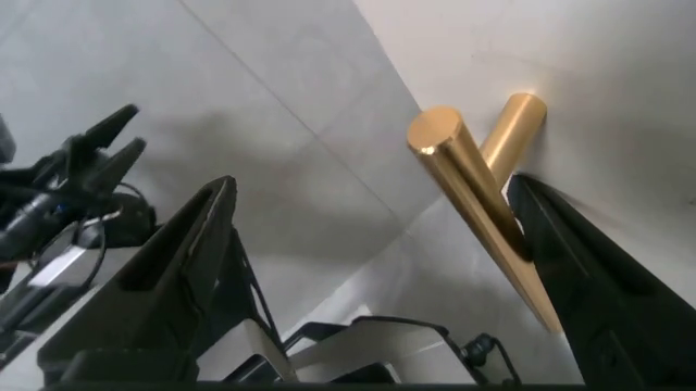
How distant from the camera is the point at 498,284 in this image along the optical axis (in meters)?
0.74
